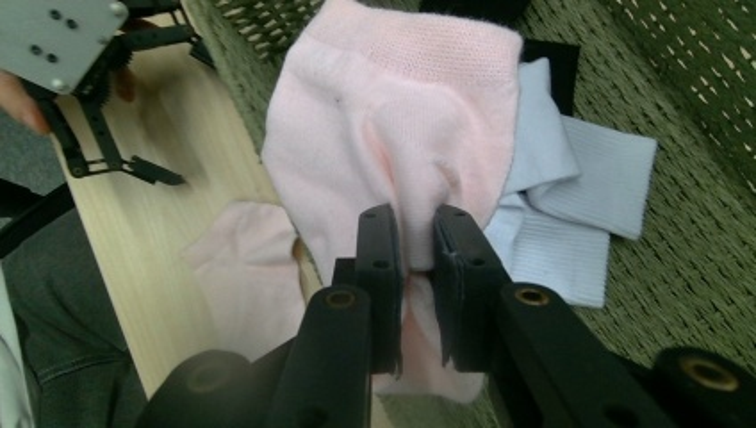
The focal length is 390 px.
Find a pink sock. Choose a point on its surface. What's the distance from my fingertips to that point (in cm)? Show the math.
Where the fingertips would meet: at (408, 236), depth ≈ 11.2 cm
Pink sock: at (393, 111), depth ≈ 11.7 cm
Ahead = object depth - fingertip depth = 11.7 - 11.2 = 0.5 cm
Right of the fingertips ≈ -0.4 cm
Down from the fingertips ≈ -3.7 cm
Straight-line distance = √(ahead² + right² + down²) = √(0.5² + (-0.4)² + (-3.7)²) = 3.8 cm
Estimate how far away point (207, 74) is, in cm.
32.8
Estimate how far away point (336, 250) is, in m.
0.137
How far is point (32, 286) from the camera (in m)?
0.403
